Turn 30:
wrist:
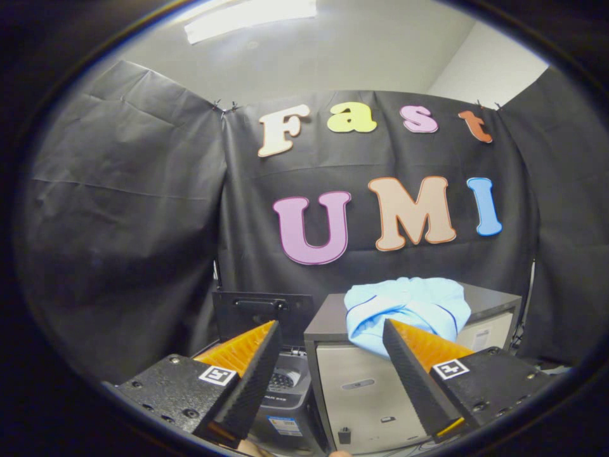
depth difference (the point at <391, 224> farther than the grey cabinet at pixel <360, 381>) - 505mm
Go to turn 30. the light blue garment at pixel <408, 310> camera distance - 211mm
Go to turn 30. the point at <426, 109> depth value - 768mm
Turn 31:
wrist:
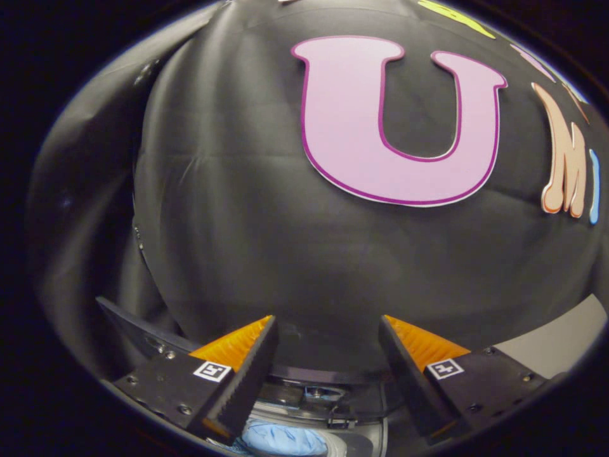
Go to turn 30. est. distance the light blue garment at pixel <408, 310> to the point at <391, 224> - 541mm
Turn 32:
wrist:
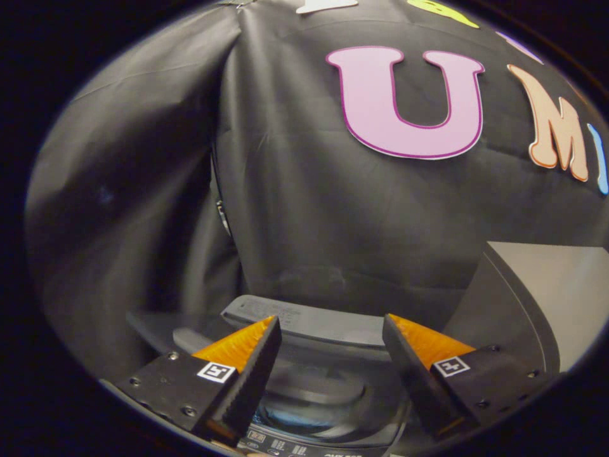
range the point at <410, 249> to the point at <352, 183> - 166mm
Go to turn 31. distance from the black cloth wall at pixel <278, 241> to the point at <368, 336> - 226mm
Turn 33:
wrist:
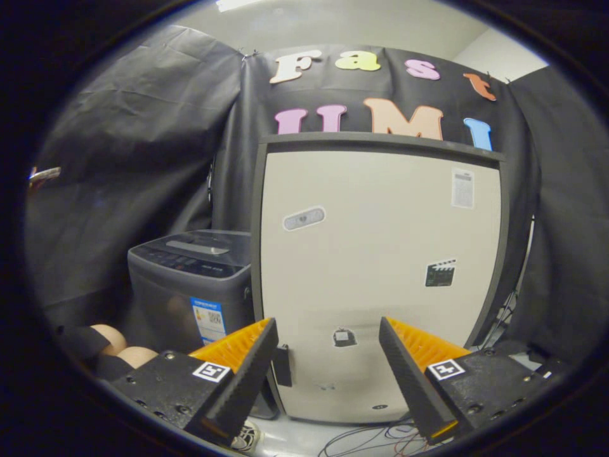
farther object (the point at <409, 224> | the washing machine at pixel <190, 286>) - The washing machine at pixel <190, 286>
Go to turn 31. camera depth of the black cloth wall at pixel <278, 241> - 294mm
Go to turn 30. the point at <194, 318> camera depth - 636mm
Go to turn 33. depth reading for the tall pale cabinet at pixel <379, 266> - 182mm
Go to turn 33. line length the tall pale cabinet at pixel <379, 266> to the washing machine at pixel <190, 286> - 239mm
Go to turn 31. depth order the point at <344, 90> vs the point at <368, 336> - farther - The point at <368, 336>
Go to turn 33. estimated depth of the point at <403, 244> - 177mm
